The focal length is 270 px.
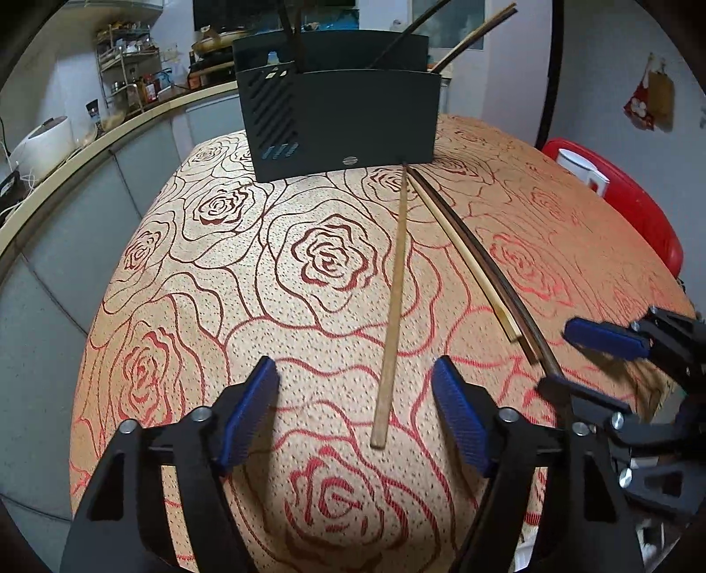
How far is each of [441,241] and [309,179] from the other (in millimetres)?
152

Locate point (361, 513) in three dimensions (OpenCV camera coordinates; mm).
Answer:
(4, 89, 83)

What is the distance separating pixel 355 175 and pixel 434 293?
0.560 ft

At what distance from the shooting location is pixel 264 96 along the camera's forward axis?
196 mm

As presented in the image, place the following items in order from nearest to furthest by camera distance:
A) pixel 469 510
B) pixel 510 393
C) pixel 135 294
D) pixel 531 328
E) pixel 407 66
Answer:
pixel 469 510
pixel 510 393
pixel 531 328
pixel 135 294
pixel 407 66

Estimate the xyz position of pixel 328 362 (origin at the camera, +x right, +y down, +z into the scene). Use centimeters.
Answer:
(-1.2, 3.5, 13.1)

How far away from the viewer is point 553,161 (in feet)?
1.178

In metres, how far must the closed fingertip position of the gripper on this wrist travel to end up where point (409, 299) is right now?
0.051

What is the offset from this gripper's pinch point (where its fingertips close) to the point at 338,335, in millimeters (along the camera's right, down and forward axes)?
(-7, -13, 11)

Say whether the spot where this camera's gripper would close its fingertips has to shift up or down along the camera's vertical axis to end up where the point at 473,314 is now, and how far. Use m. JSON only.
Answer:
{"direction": "up", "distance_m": 0.022}

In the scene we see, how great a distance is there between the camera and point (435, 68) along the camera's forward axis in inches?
8.12

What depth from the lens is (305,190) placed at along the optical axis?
0.247m

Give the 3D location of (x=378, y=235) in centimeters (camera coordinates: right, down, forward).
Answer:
(1.9, -4.2, 19.6)

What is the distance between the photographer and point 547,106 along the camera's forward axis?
1.350m

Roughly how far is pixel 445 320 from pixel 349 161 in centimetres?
21.0

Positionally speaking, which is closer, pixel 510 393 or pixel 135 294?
pixel 510 393

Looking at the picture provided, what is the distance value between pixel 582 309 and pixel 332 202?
0.730ft

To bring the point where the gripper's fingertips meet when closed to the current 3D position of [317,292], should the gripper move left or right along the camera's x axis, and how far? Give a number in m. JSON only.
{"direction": "left", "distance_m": 0.021}

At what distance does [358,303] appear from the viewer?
0.155 metres

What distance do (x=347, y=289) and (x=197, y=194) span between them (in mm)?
235

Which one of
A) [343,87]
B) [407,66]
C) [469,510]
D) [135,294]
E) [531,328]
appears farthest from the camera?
[407,66]

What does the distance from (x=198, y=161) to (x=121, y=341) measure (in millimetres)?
338

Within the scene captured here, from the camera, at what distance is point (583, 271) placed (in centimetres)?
17.1

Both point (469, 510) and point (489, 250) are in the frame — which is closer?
point (469, 510)

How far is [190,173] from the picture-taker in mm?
314

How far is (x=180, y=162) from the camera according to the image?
0.919 m

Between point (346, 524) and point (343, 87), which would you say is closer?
point (346, 524)
